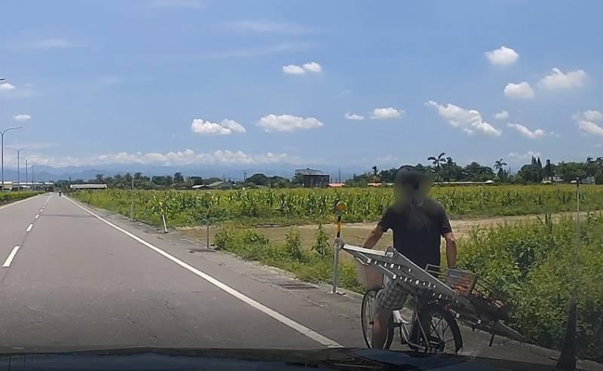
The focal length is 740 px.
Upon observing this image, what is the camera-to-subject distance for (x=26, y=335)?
8547 millimetres

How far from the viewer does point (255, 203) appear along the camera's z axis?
46.3 m

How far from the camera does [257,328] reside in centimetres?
920

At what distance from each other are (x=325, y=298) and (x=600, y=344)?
5.20 meters

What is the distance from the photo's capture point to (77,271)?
51.0 ft

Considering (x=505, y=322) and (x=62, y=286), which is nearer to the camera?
(x=505, y=322)

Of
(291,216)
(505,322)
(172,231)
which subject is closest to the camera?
(505,322)

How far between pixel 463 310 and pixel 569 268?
285 centimetres

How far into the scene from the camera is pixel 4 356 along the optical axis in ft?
15.5

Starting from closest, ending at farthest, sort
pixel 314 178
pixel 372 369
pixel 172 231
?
pixel 372 369 → pixel 314 178 → pixel 172 231

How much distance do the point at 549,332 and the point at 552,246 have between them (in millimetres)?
3888

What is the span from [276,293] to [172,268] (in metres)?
4.72

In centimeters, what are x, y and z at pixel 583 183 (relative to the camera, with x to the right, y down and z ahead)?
(418, -3, 1095)

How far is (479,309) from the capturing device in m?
6.60

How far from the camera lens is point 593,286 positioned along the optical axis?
26.9ft

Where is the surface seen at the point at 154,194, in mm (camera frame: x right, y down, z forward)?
(-11978, 705, 60188)

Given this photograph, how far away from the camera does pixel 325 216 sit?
45.7m

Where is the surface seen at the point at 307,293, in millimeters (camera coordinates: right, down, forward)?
(110, 1858, 12719)

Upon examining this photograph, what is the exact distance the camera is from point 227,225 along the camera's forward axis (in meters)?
37.7

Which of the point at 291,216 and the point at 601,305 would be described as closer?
the point at 601,305

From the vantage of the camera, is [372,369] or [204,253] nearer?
[372,369]

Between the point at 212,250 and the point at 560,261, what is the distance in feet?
46.7

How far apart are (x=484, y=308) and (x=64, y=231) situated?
26.0m
